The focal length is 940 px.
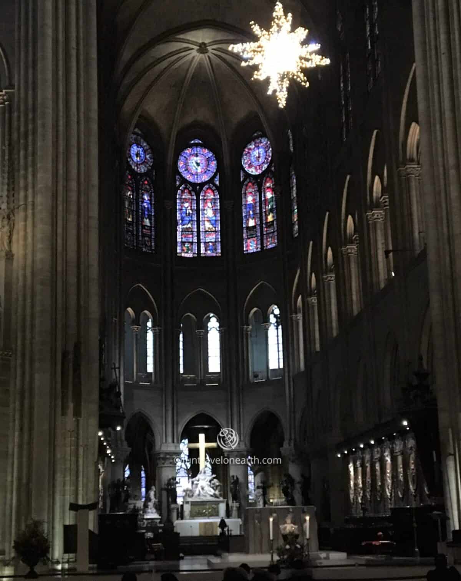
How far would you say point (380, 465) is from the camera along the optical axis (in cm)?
3081

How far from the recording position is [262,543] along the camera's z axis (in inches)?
920

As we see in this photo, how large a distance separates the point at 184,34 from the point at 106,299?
44.7ft

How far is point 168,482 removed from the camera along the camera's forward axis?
149 ft

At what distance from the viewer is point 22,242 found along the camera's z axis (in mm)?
20125

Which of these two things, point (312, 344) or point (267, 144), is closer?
point (312, 344)

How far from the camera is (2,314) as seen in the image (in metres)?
20.7

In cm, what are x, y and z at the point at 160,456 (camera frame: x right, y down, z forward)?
(-346, 818, 4619)

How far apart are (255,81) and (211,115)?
4784mm

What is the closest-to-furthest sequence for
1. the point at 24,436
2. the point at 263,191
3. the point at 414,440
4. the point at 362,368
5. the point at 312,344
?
the point at 24,436 → the point at 414,440 → the point at 362,368 → the point at 312,344 → the point at 263,191

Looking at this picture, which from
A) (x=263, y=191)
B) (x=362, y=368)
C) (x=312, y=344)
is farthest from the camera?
(x=263, y=191)

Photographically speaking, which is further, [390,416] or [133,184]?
[133,184]

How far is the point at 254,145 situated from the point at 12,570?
35.6 meters

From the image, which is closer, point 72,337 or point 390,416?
point 72,337

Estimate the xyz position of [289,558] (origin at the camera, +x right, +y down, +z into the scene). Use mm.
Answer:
(887, 4064, 14172)

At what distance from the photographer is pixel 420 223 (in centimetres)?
2777

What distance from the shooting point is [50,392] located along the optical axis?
762 inches

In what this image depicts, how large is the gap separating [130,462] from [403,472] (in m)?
22.6

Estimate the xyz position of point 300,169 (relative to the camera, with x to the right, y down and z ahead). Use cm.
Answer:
(330, -572, 4400)

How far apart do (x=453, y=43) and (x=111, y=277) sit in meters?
23.5

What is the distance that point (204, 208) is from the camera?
167ft

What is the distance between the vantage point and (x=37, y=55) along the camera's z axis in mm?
20734

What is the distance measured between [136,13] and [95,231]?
21681mm
